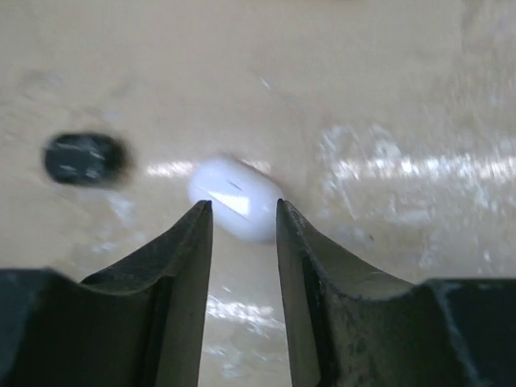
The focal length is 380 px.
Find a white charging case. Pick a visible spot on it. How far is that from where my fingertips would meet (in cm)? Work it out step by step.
Where the fingertips would meet: at (242, 208), depth ≈ 14.9 cm
White charging case: at (244, 198), depth ≈ 21.9 cm
Ahead = object depth - fingertip depth = 21.9 - 14.9 = 7.0 cm
Right of the fingertips ≈ 0.0 cm
Down from the fingertips ≈ 0.2 cm
Total distance = √(ahead² + right² + down²) = √(7.0² + 0.0² + 0.2²) = 7.0 cm
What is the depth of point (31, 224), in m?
0.308
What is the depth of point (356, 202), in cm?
21.9
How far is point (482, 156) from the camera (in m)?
0.199
